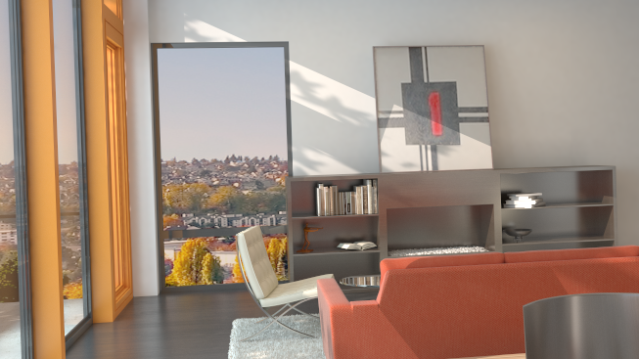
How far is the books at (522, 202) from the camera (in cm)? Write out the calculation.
Endpoints: (505, 202), (543, 202)
Real size ≈ 39.0 cm
Size in the image = 543 - 505 = 38 px
Focal length ≈ 870 px
Depth = focal length × real size / size in the image = 870 × 39.0 / 38 = 892.9 cm
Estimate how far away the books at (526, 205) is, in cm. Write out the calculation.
Endpoints: (503, 205), (544, 204)
Real size ≈ 42.2 cm
Size in the image = √((544 - 503)² + (205 - 204)²) = 41 px
Depth = focal length × real size / size in the image = 870 × 42.2 / 41 = 895.5 cm
